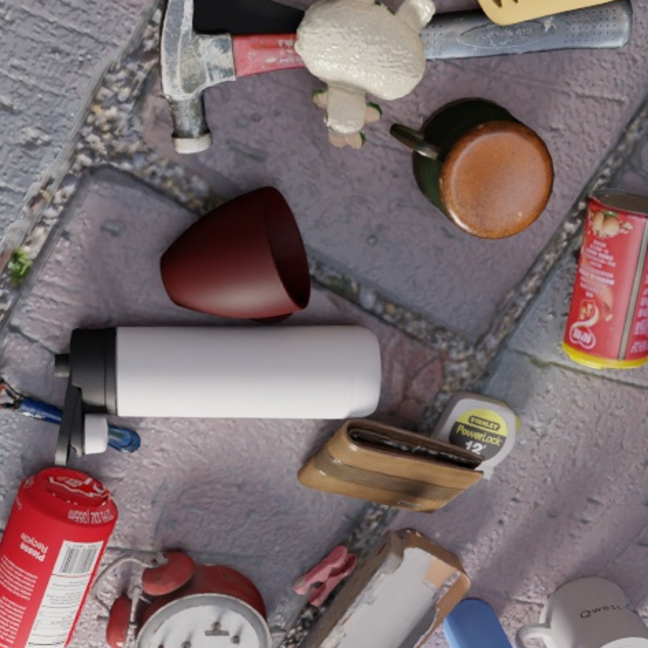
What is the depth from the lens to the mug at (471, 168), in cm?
87.5
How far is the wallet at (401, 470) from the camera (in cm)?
97.6
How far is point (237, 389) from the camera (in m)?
0.878
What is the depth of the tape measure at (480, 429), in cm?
100.9
